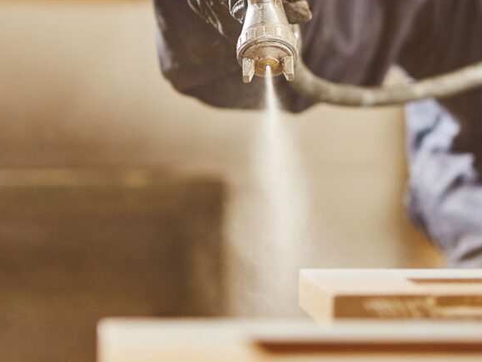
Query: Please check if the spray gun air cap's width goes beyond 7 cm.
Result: nope
